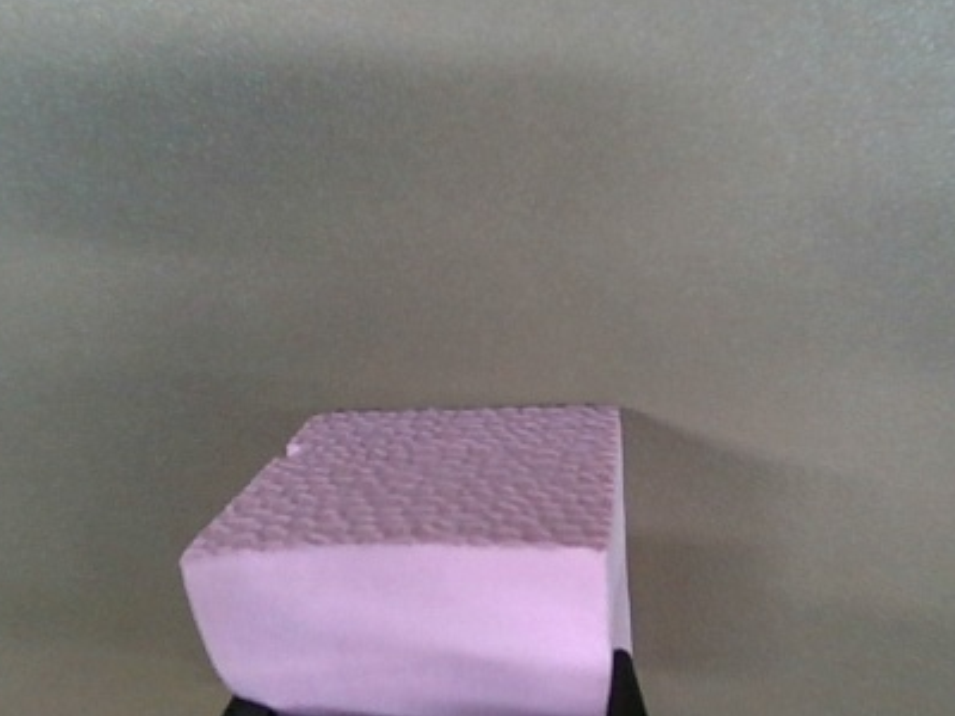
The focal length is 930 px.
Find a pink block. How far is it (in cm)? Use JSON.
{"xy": [411, 585], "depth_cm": 12.2}
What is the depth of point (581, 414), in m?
0.171
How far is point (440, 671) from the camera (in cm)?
12.5
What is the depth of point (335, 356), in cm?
17.8
